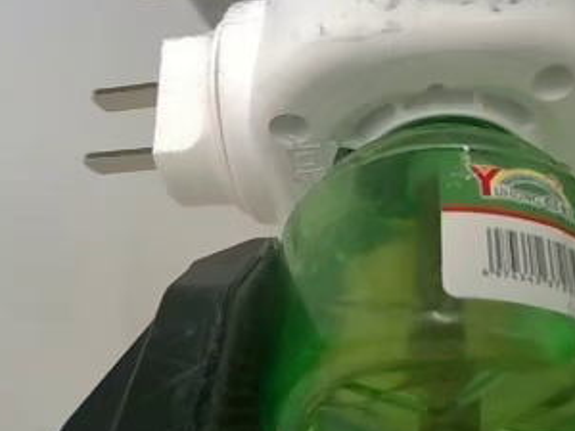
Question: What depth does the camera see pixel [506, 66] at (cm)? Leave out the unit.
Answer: 9.4

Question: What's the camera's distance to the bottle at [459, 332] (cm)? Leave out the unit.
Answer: 6.7

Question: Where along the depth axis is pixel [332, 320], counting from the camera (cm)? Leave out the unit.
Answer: 7.4

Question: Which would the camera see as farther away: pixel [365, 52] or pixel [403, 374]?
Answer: pixel [365, 52]

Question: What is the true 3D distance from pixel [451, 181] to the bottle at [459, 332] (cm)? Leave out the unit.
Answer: 1.7

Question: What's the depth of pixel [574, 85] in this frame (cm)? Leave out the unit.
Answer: 9.6

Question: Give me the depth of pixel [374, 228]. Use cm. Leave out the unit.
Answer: 7.7

